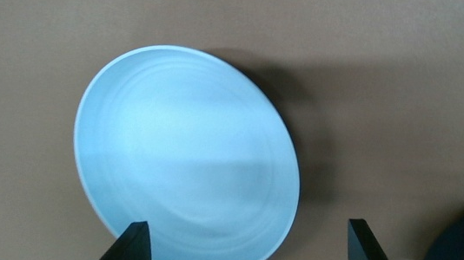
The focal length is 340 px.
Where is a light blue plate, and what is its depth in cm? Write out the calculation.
Pixel: (187, 159)
Edges: (87, 88), (287, 234)
Size in the image = √((287 - 87)² + (234 - 88)²) = 248 px
Physical size ≈ 19.6 cm
Distance = focal length × physical size / size in the image = 340 × 19.6 / 248 = 26.9 cm
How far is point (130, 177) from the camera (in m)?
0.31
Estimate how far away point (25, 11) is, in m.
0.32
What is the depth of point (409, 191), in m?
0.24
